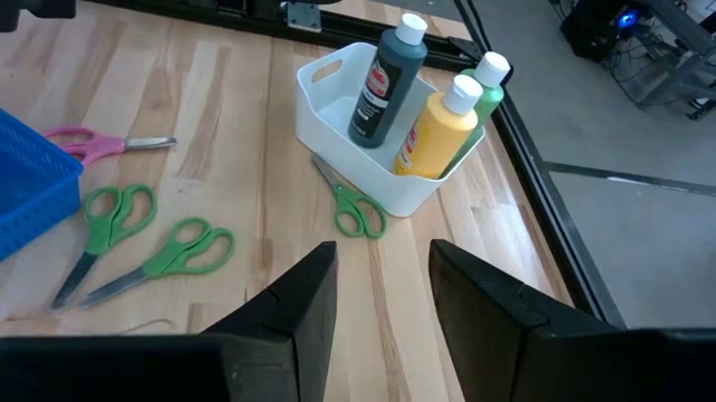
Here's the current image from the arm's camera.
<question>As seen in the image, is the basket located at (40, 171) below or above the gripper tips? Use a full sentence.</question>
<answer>In the image, the basket located at (40, 171) is above the gripper tips.</answer>
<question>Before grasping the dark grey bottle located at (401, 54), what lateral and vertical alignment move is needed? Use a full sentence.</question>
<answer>Lining the jaws up with the dark grey bottle requires a translation of 0.034 m right and 0.066 m up.</answer>
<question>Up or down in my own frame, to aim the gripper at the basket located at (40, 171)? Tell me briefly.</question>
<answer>It's down in the gripper's frame.</answer>
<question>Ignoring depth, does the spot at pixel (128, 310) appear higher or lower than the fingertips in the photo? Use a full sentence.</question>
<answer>In the photo, the spot at pixel (128, 310) appears lower than the fingertips.</answer>
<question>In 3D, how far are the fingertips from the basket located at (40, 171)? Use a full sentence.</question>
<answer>The basket located at (40, 171) lies roughly 0.346 m from the fingertips.</answer>
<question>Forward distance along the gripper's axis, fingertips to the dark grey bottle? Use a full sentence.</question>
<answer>The approach depth from the fingertips to the dark grey bottle is about 0.289 m.</answer>
